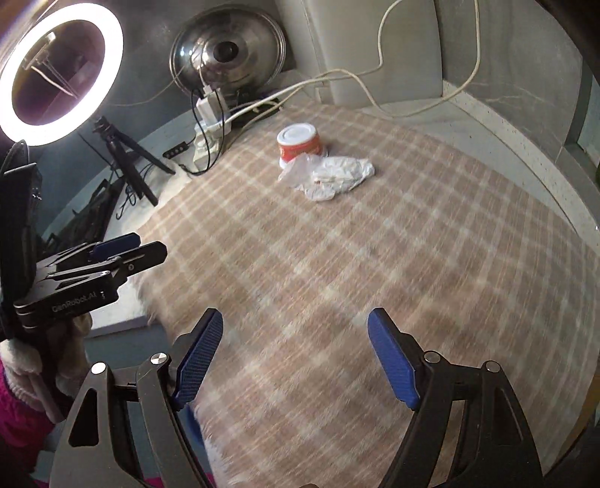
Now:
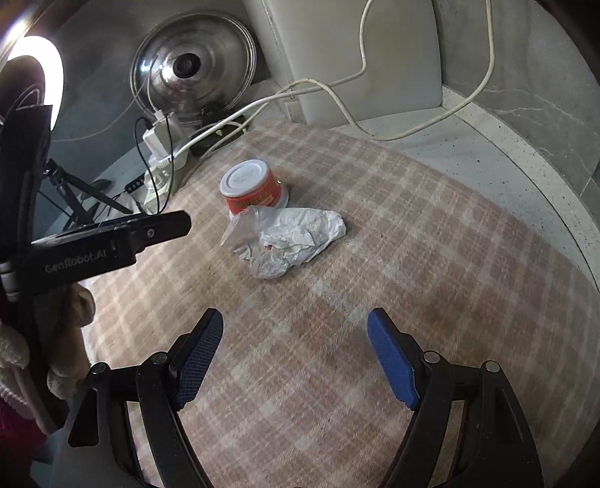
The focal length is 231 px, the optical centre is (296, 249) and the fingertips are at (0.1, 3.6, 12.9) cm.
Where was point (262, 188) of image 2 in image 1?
[312, 141]
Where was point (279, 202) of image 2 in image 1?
[322, 154]
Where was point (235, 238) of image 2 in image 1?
[290, 176]
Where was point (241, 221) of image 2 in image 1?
[296, 164]
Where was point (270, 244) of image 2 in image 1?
[319, 179]
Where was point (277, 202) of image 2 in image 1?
[321, 154]
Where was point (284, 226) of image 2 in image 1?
[329, 167]
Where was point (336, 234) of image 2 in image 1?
[368, 173]
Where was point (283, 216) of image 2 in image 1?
[327, 162]
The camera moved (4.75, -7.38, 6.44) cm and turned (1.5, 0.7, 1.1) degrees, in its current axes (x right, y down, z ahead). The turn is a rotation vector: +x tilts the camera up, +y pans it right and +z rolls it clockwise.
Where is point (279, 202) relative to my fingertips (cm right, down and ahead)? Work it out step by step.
Same point in image 1: (322, 154)
Lens distortion: too large to triangulate
Depth by eye ≈ 23.6 cm
Right of the camera = (x − centre x) × depth ÷ focal length = (279 − 296) × 23.6 ÷ 231 = -1.7 cm
Down from the camera = (y − centre y) × depth ÷ focal length = (202 − 249) × 23.6 ÷ 231 = -4.8 cm
From the fingertips = (right, down, depth) − fingertips = (-1.7, -4.8, 23.6) − (0.1, 3.6, 12.9) = (-1.8, -8.4, 10.7) cm
Is that point where the fingertips would close? no
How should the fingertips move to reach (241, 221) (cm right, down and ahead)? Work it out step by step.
Same point in image 1: (296, 164)
Lens distortion: small
With the camera's turn undone = (296, 164) rotated by (-1.5, -0.7, -1.1) degrees = (292, 171)
Parallax in x = 292 − 241 = 51 px
Pixels from centre = 292 − 296 = -4 px
Depth = (focal length × move right − pixels from centre × move ahead) ÷ parallax = (231 × 4.75 − (-4) × 6.44) ÷ 51 = (1097.25 − (-25.76)) ÷ 51 = 1123.01 ÷ 51 = 22.0 cm
Right of the camera ≈ -5.4 cm
Down from the camera ≈ -2.8 cm
From the fingertips = (right, down, depth) − fingertips = (-5.4, -2.8, 22.0) − (0.1, 3.6, 12.9) = (-5.5, -6.4, 9.1) cm
Is that point where the fingertips would close? no
